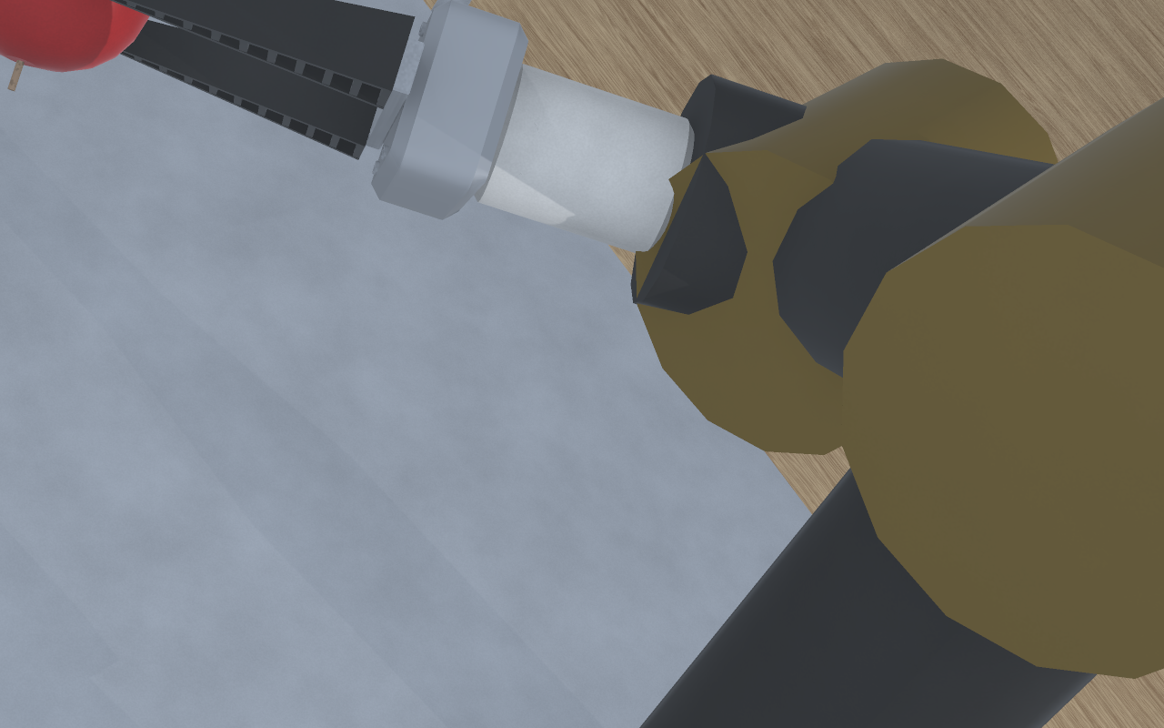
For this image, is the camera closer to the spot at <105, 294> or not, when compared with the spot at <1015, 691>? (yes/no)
No.
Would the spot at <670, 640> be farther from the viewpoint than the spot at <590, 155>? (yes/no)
Yes.
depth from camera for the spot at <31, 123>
105.0 centimetres.
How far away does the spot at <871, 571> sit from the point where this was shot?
55.1 centimetres.
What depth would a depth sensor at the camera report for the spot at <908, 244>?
59.4 centimetres.
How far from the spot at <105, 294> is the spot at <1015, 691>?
58.0 centimetres.
